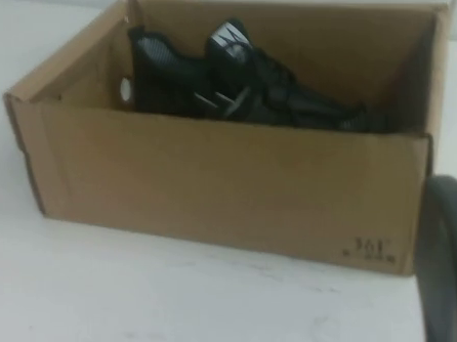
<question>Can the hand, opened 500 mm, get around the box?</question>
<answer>Yes.</answer>
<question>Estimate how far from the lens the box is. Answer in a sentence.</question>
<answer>The box is at a depth of 449 mm.</answer>
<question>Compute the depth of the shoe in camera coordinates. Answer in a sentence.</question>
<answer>Along the camera's viewing axis, the shoe is 575 mm out.</answer>
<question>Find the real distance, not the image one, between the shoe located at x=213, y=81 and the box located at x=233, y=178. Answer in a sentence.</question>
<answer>From the shoe to the box it is 148 mm.</answer>
